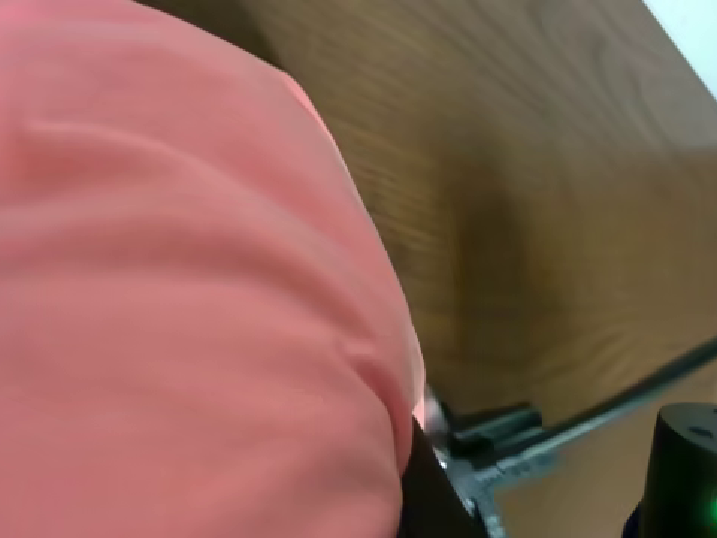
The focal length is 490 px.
Input: Estimate the distance from the camera to pixel (490, 468). No need to be exact.
Output: It's roughly 15 centimeters from the lens.
Input: quick q: pixel (663, 459) farther from cam than pixel (637, 123)?
Output: no
Input: Tell me the distance from the viewpoint to pixel (517, 150). No need to be exact.
Output: I'd say 32 centimeters.
Input: Which object has the greater depth, pixel (483, 27) or pixel (569, 490)?
Output: Pixel (569, 490), by depth.
Input: Pixel (471, 126) — depth? No need to be exact.
Output: Close to 29 centimeters.
